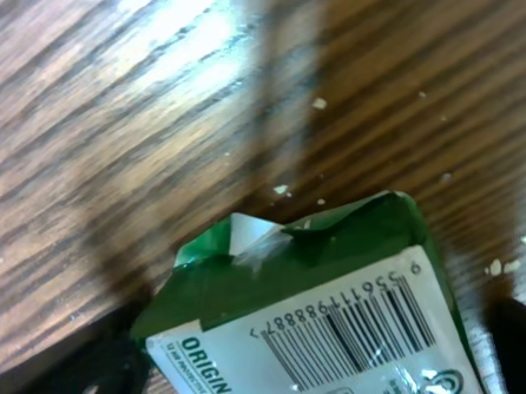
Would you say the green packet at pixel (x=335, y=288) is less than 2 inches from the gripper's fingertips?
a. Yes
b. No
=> a
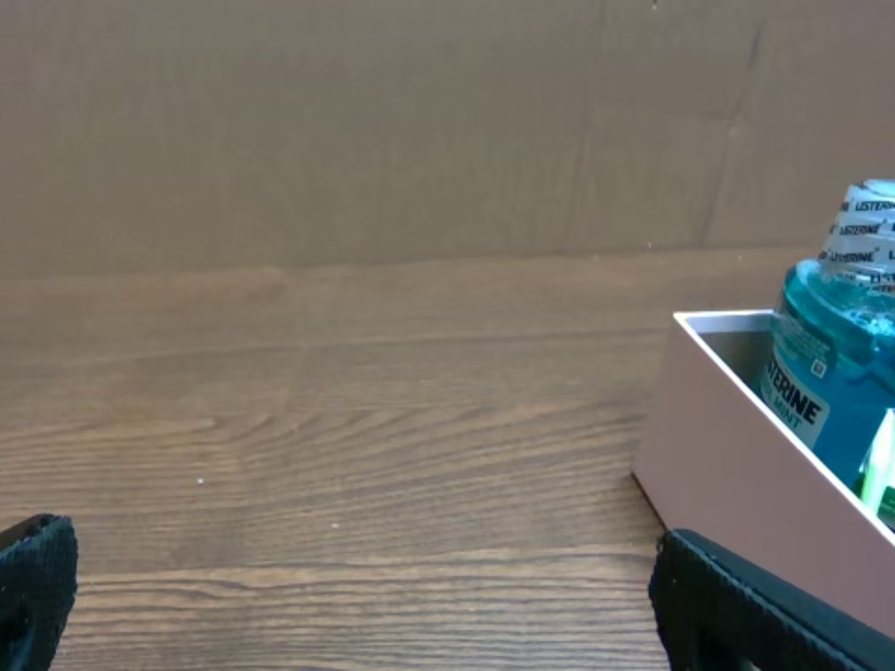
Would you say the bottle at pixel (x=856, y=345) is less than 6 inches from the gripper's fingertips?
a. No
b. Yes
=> a
